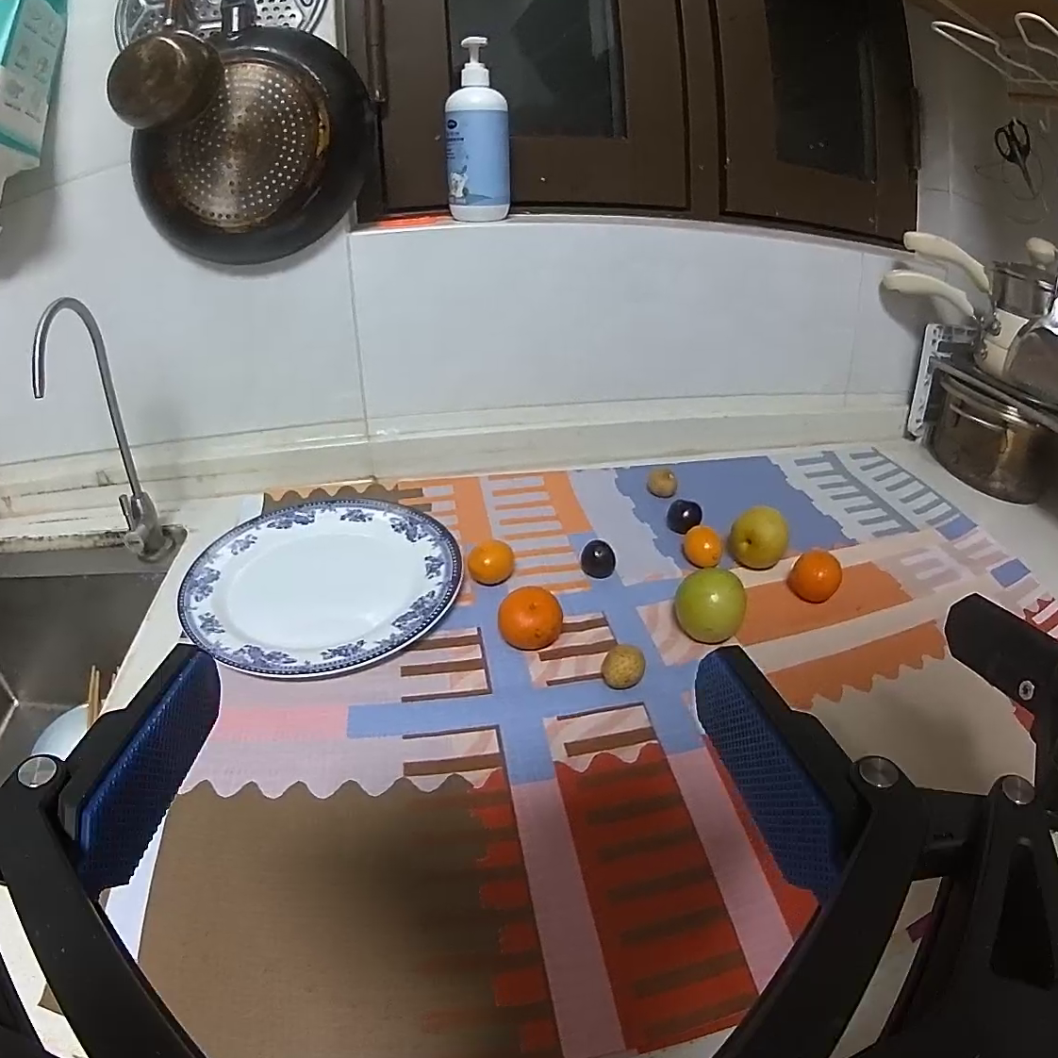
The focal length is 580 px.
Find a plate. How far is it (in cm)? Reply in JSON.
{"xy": [324, 586], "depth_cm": 42.6}
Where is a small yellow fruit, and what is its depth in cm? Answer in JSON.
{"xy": [623, 668], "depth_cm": 31.7}
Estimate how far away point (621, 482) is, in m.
0.553
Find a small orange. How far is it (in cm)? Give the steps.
Position in the image: (529, 617)
Edge pixels: (530, 586), (530, 651)
Size in pixels = 651 − 586 = 65 px
Physical size ≈ 4.1 cm
Depth = focal length × physical size ÷ size in pixels = 580 × 4.1 ÷ 65 = 36.6 cm
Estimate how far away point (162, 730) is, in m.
0.081
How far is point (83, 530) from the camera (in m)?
0.526
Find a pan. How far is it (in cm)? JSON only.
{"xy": [240, 187], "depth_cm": 41.9}
